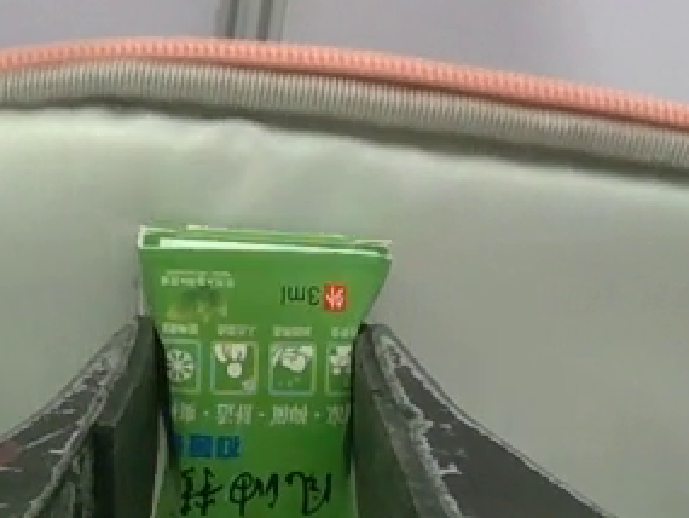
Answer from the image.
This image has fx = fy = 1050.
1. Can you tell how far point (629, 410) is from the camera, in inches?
6.5
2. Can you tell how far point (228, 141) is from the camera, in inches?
6.1
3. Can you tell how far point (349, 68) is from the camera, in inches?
6.2
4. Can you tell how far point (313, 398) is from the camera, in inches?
5.5
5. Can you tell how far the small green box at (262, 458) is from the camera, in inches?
5.4
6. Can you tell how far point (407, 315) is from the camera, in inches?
6.3
